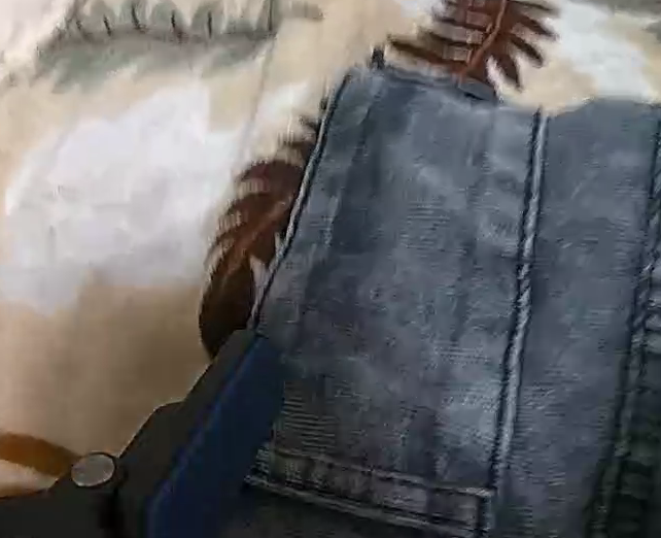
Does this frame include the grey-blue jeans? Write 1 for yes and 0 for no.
1
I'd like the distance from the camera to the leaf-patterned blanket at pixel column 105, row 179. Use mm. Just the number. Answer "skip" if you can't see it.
208
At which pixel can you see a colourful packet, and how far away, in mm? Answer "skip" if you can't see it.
skip
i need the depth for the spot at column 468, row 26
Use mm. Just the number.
259
